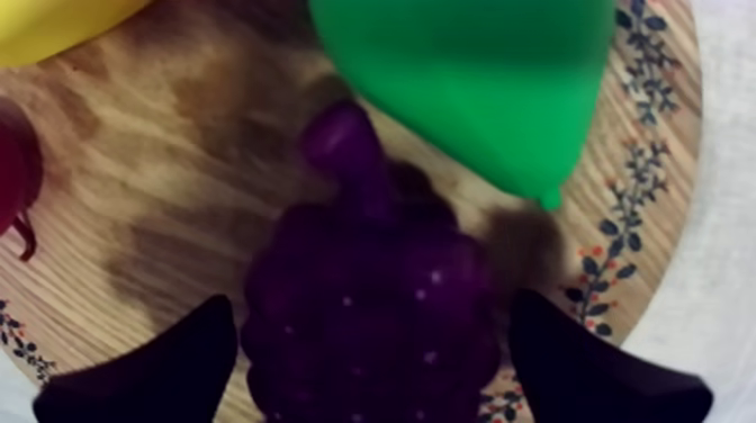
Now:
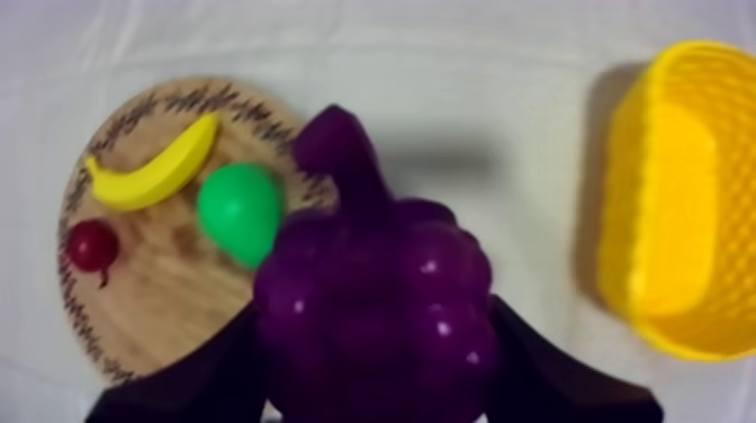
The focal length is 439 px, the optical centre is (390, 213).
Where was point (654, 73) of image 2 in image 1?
out of view
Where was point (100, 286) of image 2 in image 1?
[23, 257]
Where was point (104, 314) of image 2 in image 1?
[48, 317]
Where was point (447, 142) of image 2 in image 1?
out of view
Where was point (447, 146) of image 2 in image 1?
out of view
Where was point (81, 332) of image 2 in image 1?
[18, 354]
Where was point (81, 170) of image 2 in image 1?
out of view
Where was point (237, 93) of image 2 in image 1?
out of view
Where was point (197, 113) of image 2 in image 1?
out of view
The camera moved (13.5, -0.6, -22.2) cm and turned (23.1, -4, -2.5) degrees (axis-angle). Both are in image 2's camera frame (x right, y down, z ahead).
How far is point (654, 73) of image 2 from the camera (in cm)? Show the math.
Same point in image 1: out of view, so can't triangulate
Estimated depth ≈ 22.6 cm
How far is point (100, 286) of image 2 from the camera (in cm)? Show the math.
Same point in image 1: (23, 257)
Lens distortion: too large to triangulate
Estimated depth ≈ 34.4 cm
